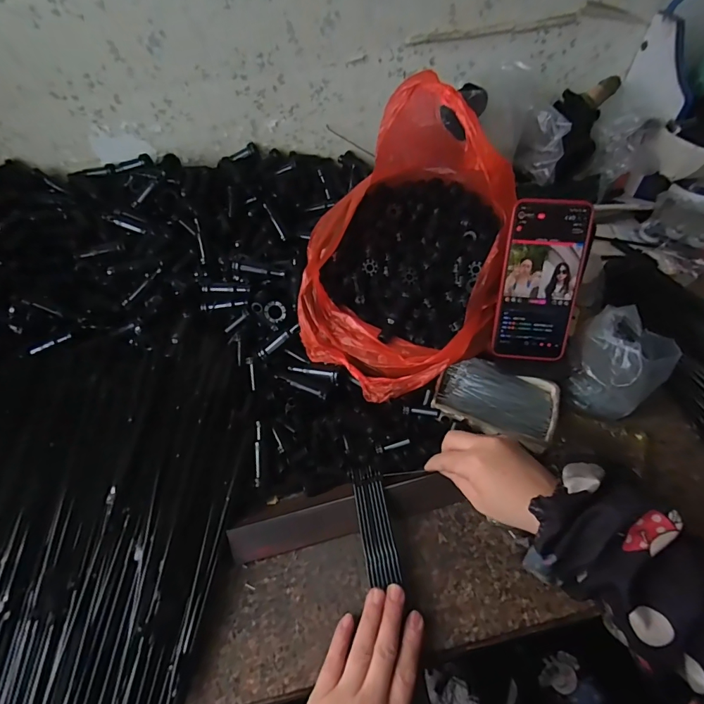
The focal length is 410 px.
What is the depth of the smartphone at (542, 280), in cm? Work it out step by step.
Opposite edges: (556, 199), (530, 360)
Real size across the line of sight: about 17.0 cm
Size in pixels = sqrt((556 - 530)^2 + (360 - 199)^2) = 163 px
Depth = focal length * real size / size in pixels = 410 * 17.0 / 163 = 42.8 cm
